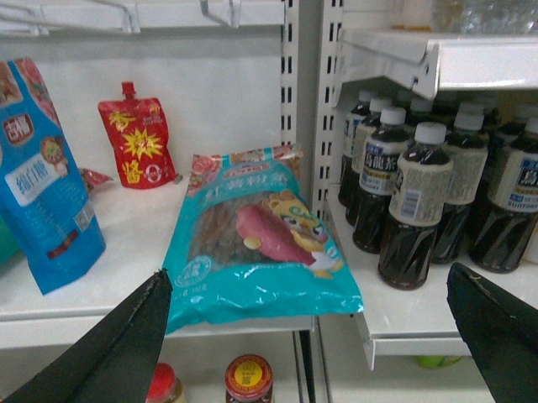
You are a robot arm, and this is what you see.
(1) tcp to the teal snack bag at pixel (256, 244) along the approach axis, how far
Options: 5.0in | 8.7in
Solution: 8.7in
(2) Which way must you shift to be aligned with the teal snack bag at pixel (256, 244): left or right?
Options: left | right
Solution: left
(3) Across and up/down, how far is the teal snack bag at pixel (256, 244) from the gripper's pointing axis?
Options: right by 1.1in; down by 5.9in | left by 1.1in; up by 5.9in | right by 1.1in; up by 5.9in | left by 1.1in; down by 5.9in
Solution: left by 1.1in; down by 5.9in
